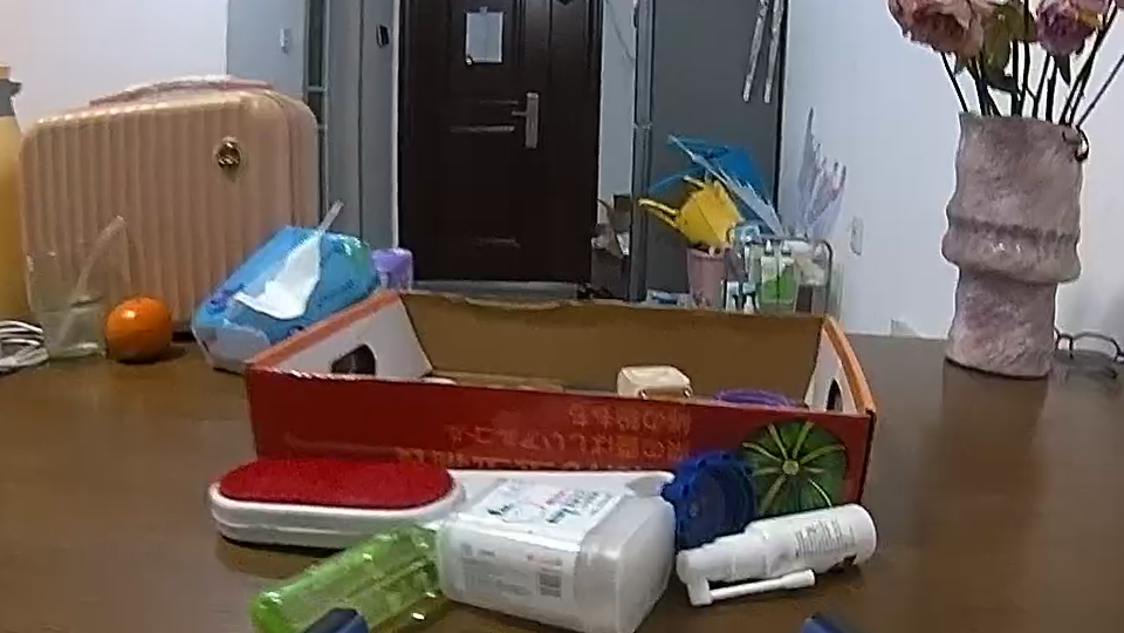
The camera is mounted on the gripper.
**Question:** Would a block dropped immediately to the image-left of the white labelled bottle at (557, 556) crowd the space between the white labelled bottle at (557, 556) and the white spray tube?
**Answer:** No.

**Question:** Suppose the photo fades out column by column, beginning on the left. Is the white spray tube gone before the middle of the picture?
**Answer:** No.

